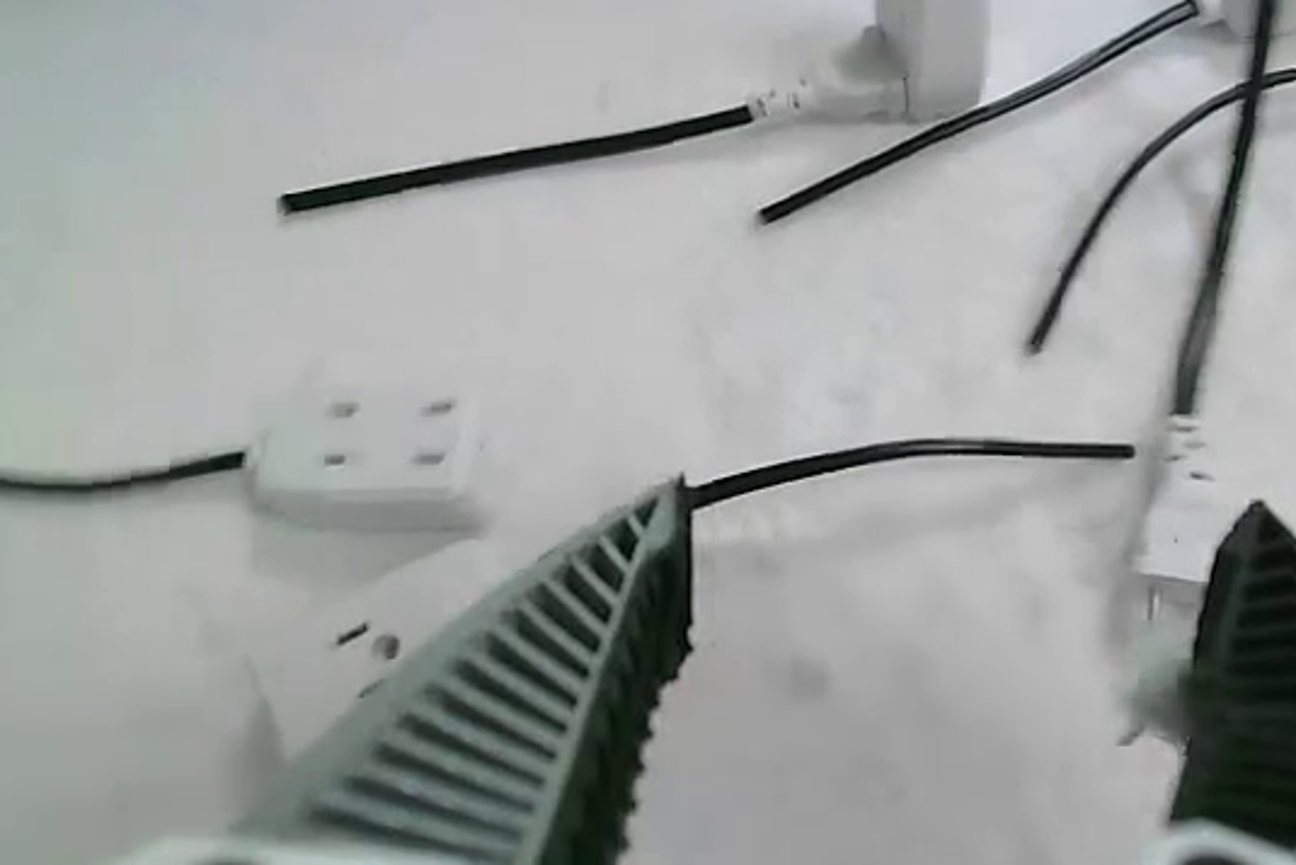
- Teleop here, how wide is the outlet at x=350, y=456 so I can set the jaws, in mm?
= 30
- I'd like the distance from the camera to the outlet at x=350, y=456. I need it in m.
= 0.233
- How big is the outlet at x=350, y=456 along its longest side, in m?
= 0.049
